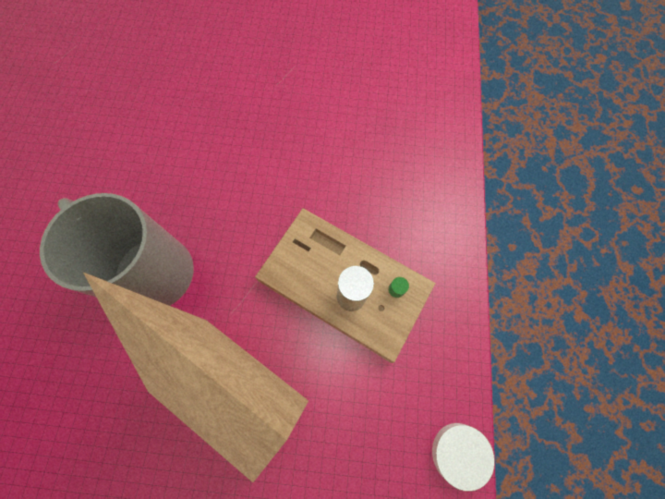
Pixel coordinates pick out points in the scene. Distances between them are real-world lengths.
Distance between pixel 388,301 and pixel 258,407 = 0.199 m
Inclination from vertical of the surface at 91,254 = 0°
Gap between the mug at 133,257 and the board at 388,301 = 0.070 m
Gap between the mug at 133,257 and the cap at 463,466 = 0.283 m
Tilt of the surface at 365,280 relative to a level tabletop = 0°
